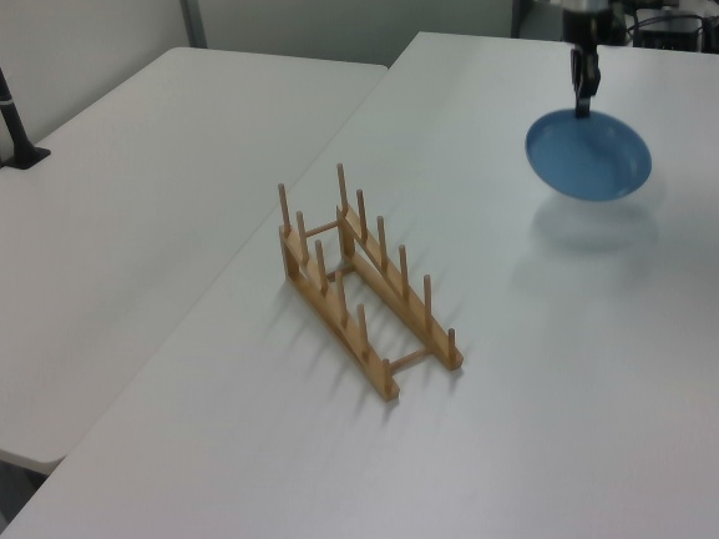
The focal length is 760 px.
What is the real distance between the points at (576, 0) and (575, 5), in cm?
0.8
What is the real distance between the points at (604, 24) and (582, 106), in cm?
14.1
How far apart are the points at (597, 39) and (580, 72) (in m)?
0.065
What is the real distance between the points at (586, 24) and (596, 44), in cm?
3.6
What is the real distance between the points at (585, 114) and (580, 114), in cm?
0.8
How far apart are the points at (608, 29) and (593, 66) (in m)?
0.059
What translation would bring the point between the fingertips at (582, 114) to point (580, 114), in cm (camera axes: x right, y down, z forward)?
-0.7, 0.2, -1.2
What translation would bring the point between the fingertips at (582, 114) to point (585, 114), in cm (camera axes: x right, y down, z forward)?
0.0, 0.3, -1.6
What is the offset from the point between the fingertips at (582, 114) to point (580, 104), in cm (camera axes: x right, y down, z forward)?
-0.9, -1.3, -1.9
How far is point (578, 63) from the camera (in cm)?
119.7
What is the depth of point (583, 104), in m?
1.238
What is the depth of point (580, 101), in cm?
124.3
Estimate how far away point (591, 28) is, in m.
1.148
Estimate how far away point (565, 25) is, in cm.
117.3
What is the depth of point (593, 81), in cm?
117.3
